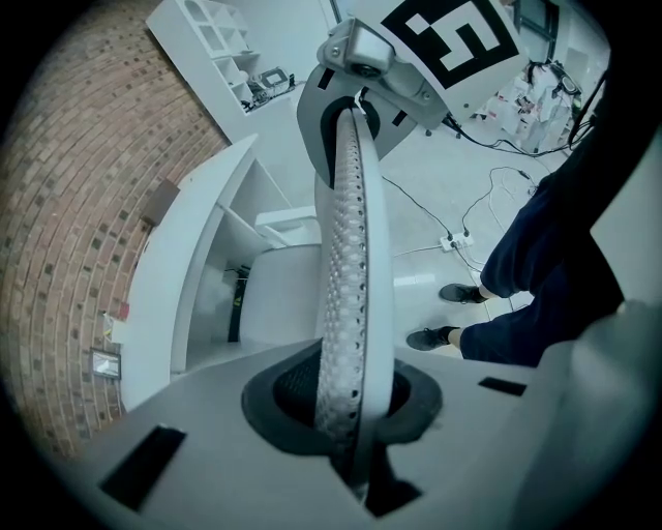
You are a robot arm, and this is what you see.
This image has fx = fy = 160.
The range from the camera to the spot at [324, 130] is 10.9 centimeters.
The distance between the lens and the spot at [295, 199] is 131.9 centimeters.
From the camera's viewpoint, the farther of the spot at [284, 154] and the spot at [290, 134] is the spot at [284, 154].
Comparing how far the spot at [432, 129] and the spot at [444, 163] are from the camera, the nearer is the spot at [444, 163].
